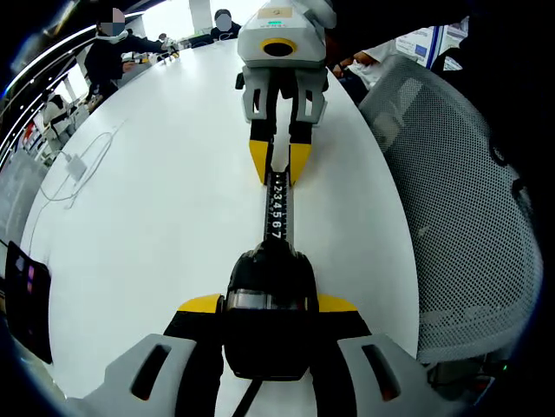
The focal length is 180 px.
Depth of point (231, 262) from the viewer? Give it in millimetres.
169 millimetres

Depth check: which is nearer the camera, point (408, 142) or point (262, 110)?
Point (262, 110)

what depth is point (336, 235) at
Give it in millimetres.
181 millimetres

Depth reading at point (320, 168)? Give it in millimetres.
226 millimetres

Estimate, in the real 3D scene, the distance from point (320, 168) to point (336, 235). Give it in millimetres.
92 millimetres

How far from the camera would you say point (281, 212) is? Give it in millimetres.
185 millimetres

